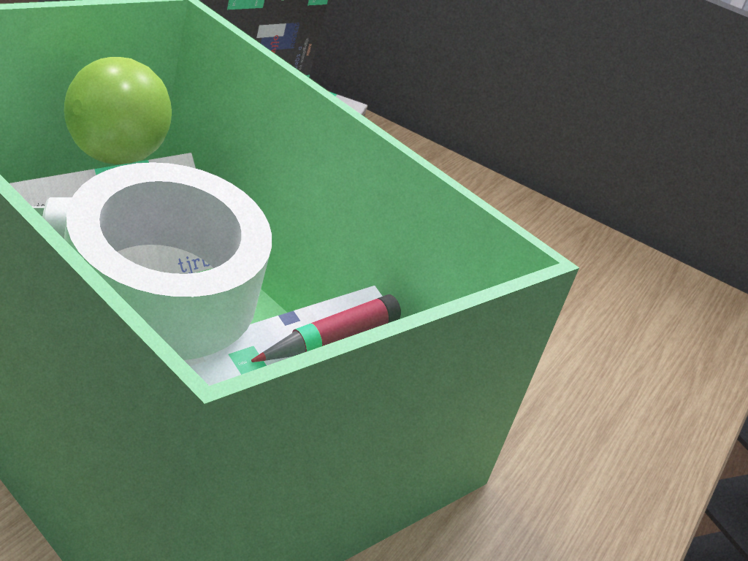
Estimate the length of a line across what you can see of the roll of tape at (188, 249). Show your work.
Real span ≈ 11.5 cm
Endpoints: (109, 169), (253, 315)
Span in pixels = sqrt((253 - 109)^2 + (315 - 169)^2) = 205 px
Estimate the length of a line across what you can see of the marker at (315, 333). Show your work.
Real span ≈ 9.2 cm
Endpoints: (256, 355), (399, 304)
Span in pixels = sqrt((399 - 256)^2 + (355 - 304)^2) = 152 px
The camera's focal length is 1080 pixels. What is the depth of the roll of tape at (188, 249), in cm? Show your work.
Depth = focal length * real span / span in pixels = 1080 * 11.5 / 205 = 60.6 cm
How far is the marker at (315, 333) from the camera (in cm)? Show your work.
Depth = focal length * real span / span in pixels = 1080 * 9.2 / 152 = 65.4 cm
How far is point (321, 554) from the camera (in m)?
0.588
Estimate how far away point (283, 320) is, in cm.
63.7
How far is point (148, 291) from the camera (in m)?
0.543
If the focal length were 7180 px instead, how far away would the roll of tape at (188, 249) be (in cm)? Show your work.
Depth = focal length * real span / span in pixels = 7180 * 11.5 / 205 = 402.8 cm
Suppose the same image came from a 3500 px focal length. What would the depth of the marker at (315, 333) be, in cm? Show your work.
Depth = focal length * real span / span in pixels = 3500 * 9.2 / 152 = 211.8 cm
